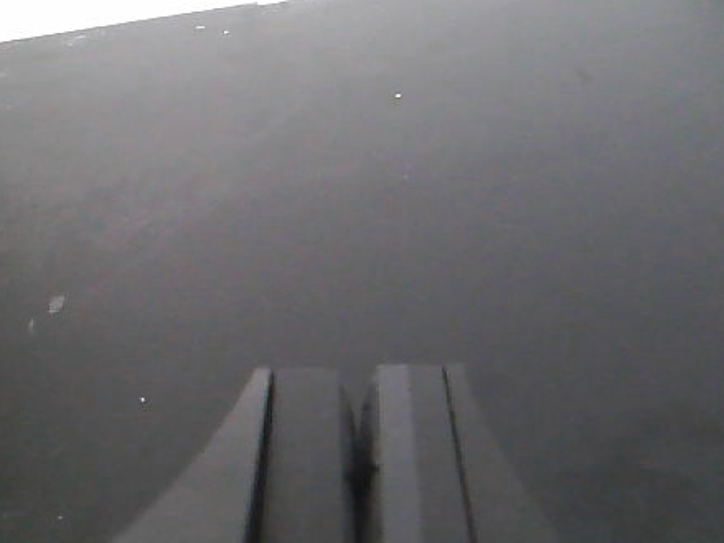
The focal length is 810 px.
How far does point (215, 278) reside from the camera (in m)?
0.420

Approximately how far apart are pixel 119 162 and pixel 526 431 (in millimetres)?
364

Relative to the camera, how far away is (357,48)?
651mm

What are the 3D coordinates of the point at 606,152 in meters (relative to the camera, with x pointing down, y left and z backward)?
(-0.066, -0.136, -0.452)

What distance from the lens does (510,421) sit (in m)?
0.308

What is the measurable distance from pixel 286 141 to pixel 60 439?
26.0 centimetres

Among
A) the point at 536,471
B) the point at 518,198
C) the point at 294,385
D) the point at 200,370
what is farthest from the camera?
the point at 518,198

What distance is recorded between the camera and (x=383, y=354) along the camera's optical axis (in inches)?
13.85

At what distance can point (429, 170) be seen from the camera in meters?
0.472

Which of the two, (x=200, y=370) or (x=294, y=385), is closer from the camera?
(x=294, y=385)

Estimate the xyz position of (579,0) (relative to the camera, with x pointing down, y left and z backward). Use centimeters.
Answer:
(-21.9, -17.6, -65.0)

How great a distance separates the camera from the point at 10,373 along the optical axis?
15.11 inches

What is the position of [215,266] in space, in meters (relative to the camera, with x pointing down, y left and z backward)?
(-0.003, 0.077, -0.429)

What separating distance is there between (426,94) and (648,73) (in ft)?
0.477

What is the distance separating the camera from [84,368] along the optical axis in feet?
1.242

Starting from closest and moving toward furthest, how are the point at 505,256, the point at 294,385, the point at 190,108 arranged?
the point at 294,385 < the point at 505,256 < the point at 190,108

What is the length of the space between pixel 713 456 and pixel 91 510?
0.726ft

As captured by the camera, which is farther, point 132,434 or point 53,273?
point 53,273

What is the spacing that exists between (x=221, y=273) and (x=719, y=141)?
0.908ft

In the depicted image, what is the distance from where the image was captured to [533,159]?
46.1 centimetres

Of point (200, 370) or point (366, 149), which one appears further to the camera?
point (366, 149)

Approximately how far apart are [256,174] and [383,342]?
19.1 centimetres

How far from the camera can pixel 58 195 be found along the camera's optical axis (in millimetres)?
530
